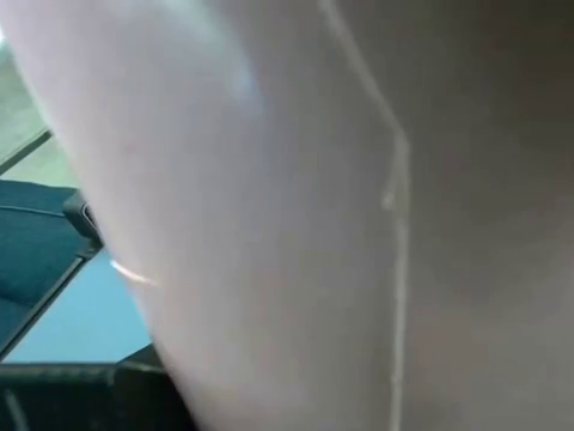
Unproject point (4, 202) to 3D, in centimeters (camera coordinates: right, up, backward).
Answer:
(-34.3, 1.5, -49.6)

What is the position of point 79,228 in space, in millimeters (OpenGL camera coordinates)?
(-202, -12, -394)

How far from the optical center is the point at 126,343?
12.72 inches

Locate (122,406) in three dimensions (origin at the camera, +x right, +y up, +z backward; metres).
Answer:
(-0.015, -0.018, -0.037)

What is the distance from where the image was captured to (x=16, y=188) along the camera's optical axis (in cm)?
51.4

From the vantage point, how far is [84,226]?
0.387 metres

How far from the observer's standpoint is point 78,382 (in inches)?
1.43

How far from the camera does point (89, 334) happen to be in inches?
13.14

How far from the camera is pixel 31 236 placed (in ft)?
1.509

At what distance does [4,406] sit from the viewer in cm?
3.8

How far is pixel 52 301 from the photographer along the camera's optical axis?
14.30 inches

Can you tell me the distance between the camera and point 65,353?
1.059 ft
